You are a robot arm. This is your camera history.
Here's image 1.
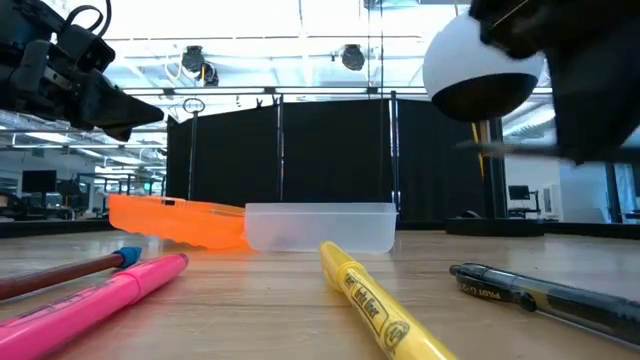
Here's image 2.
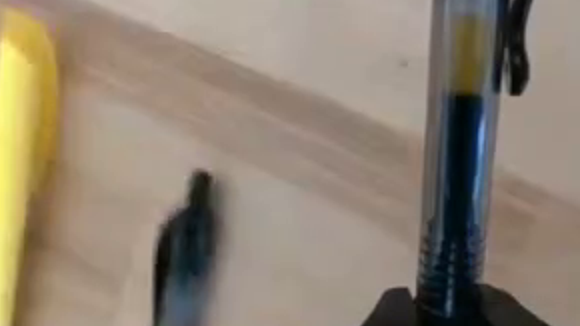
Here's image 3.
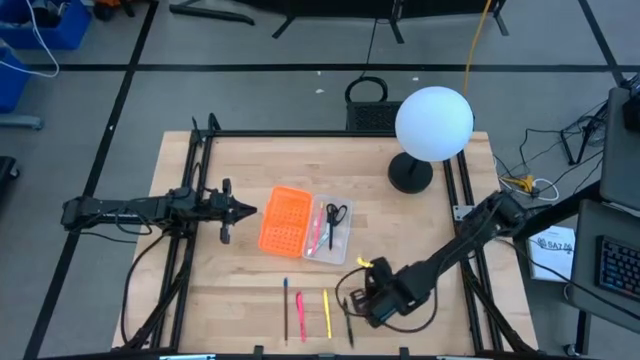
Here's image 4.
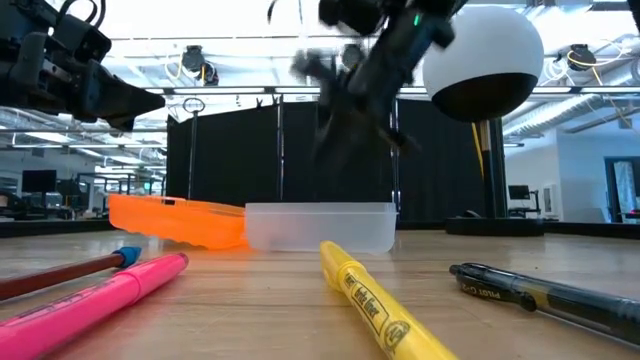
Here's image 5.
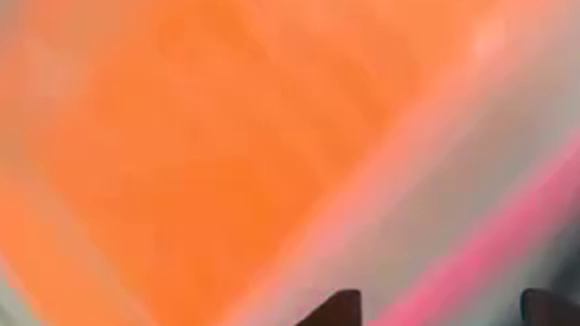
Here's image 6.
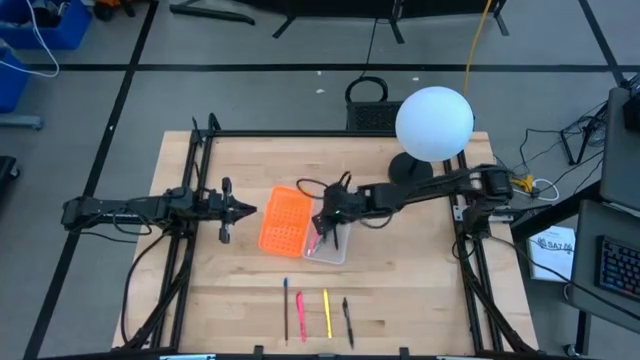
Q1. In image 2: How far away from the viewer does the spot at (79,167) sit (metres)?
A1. It's 0.209 m away.

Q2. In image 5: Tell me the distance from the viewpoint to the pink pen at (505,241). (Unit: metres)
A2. Roughly 0.186 m from the viewpoint.

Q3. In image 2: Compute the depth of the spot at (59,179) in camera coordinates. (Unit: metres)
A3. About 0.211 m from the camera.

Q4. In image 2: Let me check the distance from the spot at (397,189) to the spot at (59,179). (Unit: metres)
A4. About 0.106 m, straight-line.

